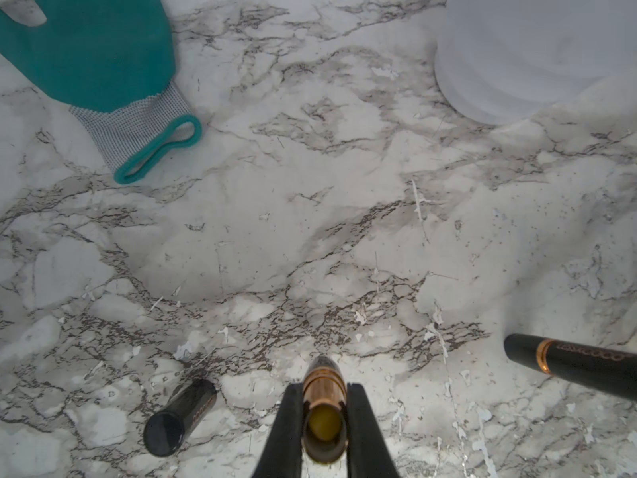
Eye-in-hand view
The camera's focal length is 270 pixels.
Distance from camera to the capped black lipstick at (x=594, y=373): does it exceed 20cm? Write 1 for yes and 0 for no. 0
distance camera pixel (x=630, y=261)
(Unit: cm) 20.0cm
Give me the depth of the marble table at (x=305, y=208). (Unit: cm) 19.4cm
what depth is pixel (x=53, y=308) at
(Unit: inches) 6.9in
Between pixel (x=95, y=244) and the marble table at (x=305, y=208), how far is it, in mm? 147mm
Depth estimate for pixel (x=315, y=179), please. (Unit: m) 0.198m
